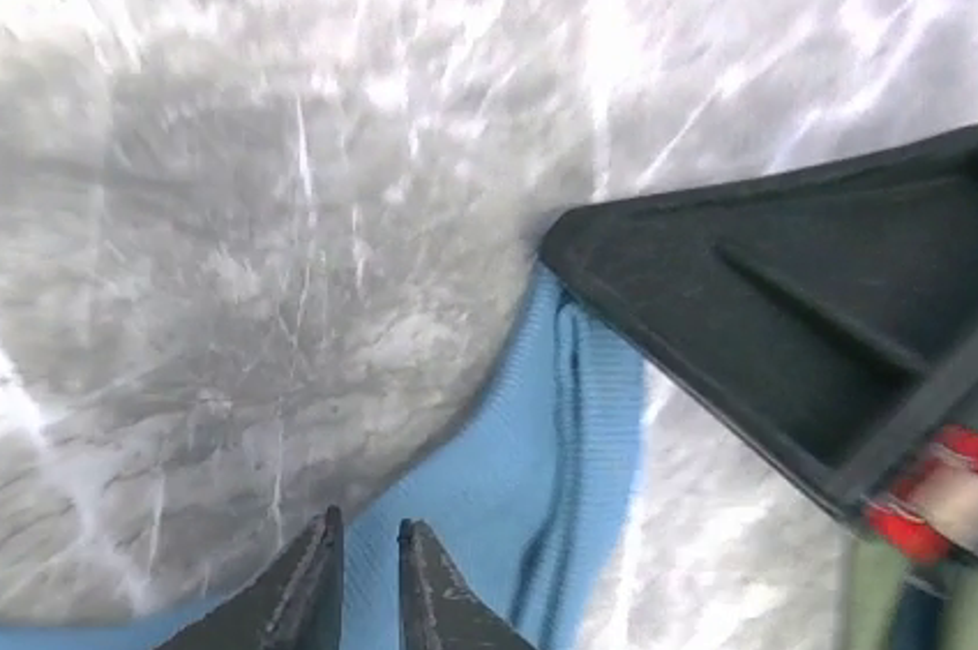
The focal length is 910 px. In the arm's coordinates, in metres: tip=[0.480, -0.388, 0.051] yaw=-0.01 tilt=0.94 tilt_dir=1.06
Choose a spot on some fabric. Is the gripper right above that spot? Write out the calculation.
Fabric: at (524, 494)
Spot straight below the gripper: (283, 505)
Offset right in the image: about 0.058 m
Offset up in the image: about -0.001 m
Image right, in the arm's axes = (cos(yaw), sin(yaw)) = (cos(-0.01), sin(-0.01)) = (1.000, -0.010)
Image up, in the arm's axes = (-sin(yaw), cos(yaw)) = (0.010, 1.000)
Move = offset right * image right + offset up * image up = 0.058 * (1.000, -0.010) + (-0.001) * (0.010, 1.000) = (0.058, -0.002) m
New position = tip + move = (0.480, -0.388) + (0.058, -0.002) = (0.538, -0.390) m
Distance to move = sqrt(0.058^2 + (-0.002)^2) = 0.058 m
Lined up (within 0.02 m)? 0.058 >= 0.02, so no
